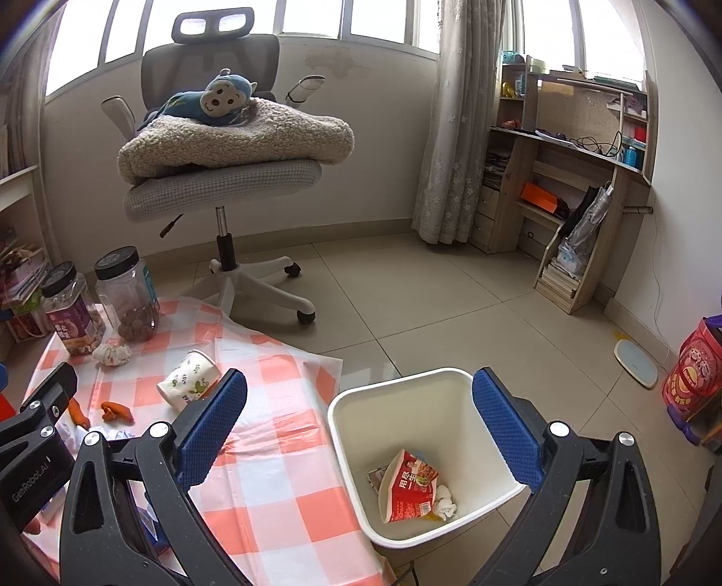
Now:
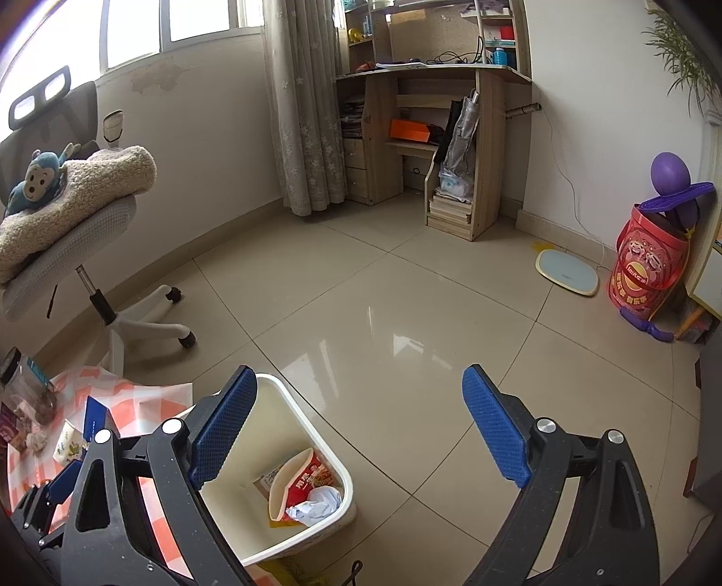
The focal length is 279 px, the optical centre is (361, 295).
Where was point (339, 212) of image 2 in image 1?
[459, 251]
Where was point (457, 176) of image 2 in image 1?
[575, 253]
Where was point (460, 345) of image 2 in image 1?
[551, 397]
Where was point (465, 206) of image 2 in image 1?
[573, 282]
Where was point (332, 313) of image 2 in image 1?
[453, 340]
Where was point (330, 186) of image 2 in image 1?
[459, 224]
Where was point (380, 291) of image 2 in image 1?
[494, 333]
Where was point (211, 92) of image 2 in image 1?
[377, 96]
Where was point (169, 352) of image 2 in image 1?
[279, 321]
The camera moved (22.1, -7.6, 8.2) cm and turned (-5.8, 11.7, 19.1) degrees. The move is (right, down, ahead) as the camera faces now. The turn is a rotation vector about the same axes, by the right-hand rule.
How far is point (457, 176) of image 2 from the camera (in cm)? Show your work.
In image 1: (575, 253)
Lens distortion: too large to triangulate
Estimated depth ≈ 98.1 cm
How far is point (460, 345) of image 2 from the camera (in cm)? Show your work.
In image 1: (551, 397)
Lens distortion: too large to triangulate
Estimated depth ≈ 69.1 cm
